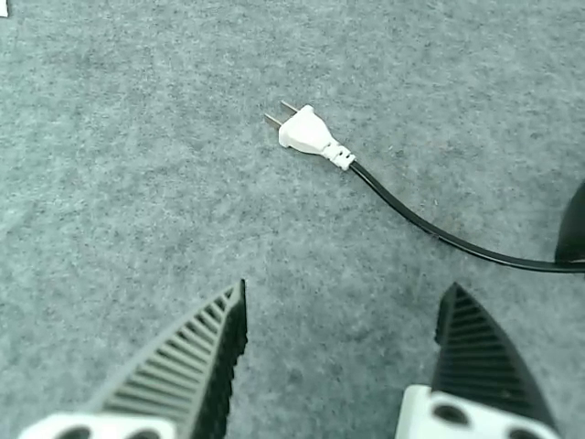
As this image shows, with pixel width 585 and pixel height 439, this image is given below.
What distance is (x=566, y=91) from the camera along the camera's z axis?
202 mm

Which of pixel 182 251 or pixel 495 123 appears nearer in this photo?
pixel 182 251

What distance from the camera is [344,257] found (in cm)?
17.0

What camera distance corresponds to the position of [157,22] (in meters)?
0.21

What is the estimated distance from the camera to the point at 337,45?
208 millimetres

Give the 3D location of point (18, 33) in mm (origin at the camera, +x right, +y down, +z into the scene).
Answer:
(-131, -90, 205)

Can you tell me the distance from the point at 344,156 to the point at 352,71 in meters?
0.05

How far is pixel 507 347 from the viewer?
94 millimetres

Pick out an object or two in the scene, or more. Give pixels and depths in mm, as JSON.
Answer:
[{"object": "white two-prong plug", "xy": [305, 133], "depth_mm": 180}, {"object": "table", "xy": [138, 184], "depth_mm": 177}]

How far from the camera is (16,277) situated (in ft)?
0.52

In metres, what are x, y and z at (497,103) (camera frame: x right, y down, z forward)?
(0.101, -0.053, 0.198)

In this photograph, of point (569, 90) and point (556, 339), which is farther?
point (569, 90)

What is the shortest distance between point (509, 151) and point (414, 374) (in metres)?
0.11

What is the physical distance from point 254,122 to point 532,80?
137mm

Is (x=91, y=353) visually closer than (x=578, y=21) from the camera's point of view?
Yes

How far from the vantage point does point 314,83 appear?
0.652 feet

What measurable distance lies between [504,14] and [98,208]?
0.723 feet

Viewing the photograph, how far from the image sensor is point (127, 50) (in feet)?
0.67
